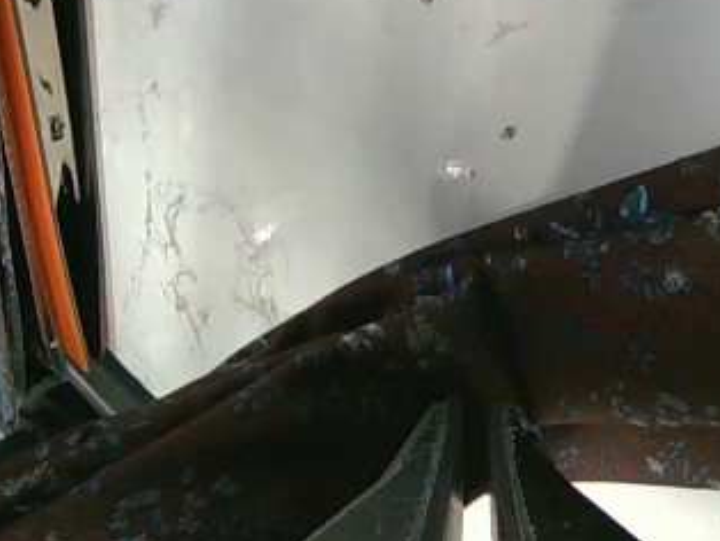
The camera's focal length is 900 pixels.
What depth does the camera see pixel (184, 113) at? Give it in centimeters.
21.7 centimeters
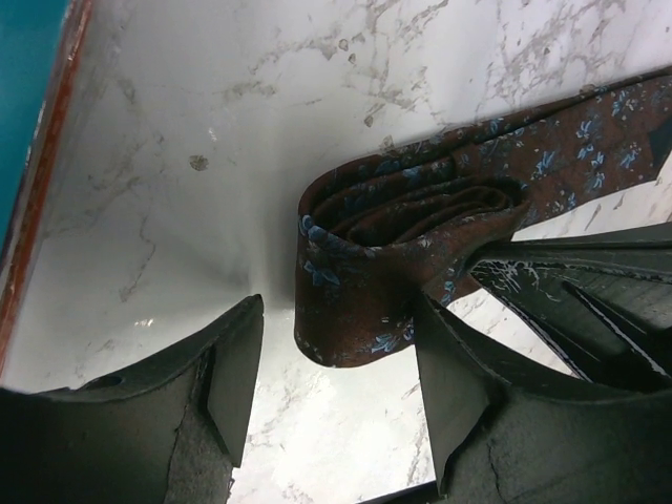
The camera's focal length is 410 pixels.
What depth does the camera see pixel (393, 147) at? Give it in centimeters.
16.5 centimeters
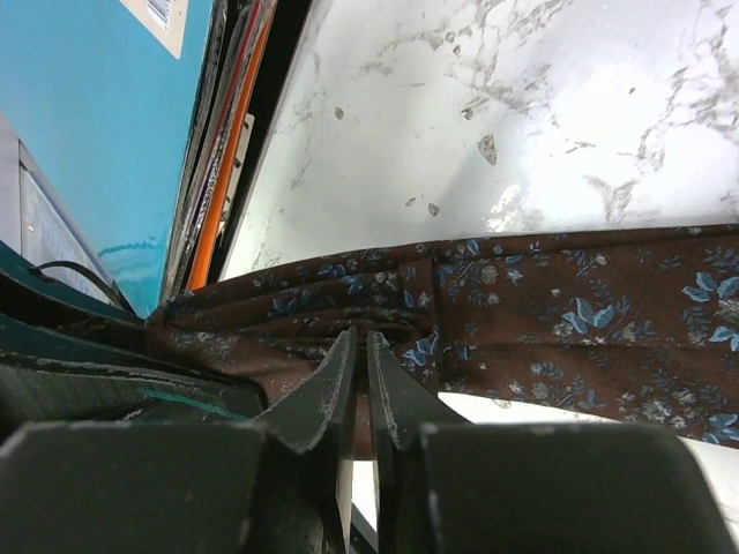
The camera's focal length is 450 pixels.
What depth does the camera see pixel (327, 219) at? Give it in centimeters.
22.8 centimeters
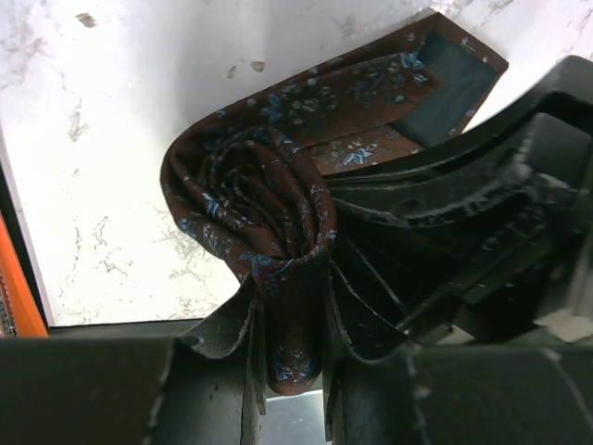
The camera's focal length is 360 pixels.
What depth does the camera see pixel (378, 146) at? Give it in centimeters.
18.9 centimeters
